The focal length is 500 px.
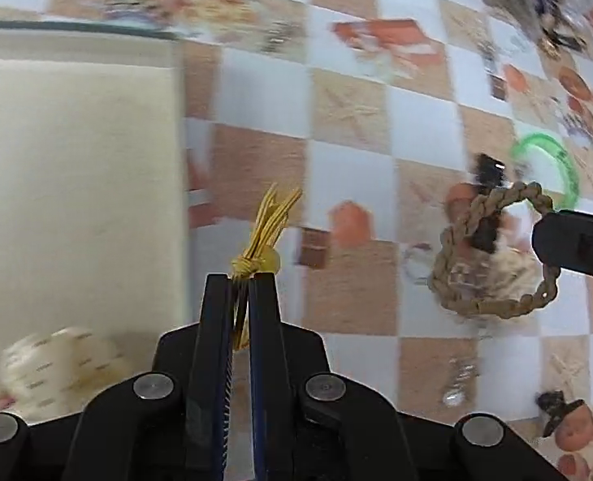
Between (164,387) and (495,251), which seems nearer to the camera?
(164,387)

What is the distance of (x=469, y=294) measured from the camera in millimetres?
344

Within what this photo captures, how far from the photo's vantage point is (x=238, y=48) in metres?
0.34

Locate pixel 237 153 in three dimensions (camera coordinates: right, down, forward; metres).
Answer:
(-0.038, -0.056, 0.318)

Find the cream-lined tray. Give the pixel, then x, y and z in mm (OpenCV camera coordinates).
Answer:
(10, 173), at (-168, -35, 260)

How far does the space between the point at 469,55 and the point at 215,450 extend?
1.419 feet

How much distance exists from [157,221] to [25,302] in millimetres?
91

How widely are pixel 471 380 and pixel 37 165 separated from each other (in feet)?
1.03

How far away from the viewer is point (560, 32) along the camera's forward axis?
483 millimetres

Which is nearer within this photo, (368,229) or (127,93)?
(127,93)

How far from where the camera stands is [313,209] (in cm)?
32.4

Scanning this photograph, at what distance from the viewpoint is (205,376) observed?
3.19 inches

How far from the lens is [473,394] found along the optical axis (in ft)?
1.07

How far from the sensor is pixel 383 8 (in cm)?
39.8

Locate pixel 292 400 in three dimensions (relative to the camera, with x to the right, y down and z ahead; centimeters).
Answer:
(0.0, 2.6, 8.0)

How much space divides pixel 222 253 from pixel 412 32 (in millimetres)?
258

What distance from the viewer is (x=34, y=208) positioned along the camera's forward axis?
26.1 centimetres

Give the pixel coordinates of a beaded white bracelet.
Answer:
(58, 364)

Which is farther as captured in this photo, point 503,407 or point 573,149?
point 573,149
